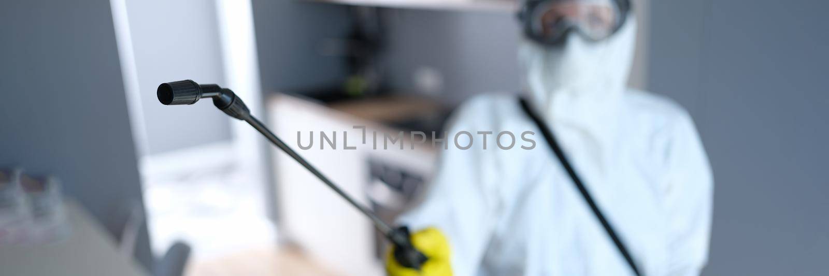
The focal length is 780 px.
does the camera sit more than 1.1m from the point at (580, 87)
Yes.

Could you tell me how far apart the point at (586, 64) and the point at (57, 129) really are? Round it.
1.0m.

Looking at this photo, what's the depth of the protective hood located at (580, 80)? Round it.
1.7m.

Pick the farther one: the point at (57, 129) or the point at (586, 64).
The point at (586, 64).

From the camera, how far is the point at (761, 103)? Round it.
1.2m.

